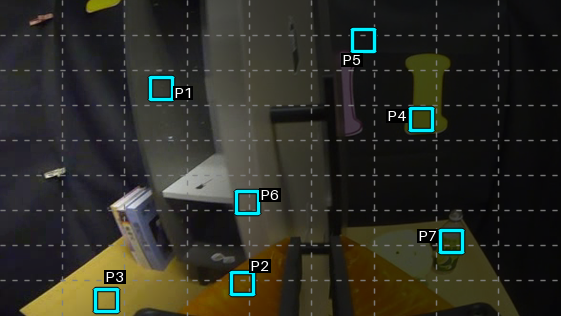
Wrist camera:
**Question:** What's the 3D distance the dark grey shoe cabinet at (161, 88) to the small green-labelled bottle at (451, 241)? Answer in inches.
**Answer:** 30.0 in

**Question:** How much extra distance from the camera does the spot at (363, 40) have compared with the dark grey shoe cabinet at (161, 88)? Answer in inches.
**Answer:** 11.3 in

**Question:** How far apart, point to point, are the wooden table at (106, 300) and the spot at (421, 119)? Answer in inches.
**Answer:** 46.2 in

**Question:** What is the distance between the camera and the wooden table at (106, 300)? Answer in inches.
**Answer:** 26.7 in

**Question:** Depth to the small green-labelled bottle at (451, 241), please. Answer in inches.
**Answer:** 25.3 in

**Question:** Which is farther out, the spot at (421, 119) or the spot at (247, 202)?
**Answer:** the spot at (421, 119)

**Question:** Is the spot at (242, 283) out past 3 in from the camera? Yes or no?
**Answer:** yes

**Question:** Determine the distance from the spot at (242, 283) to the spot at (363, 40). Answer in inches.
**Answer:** 37.9 in

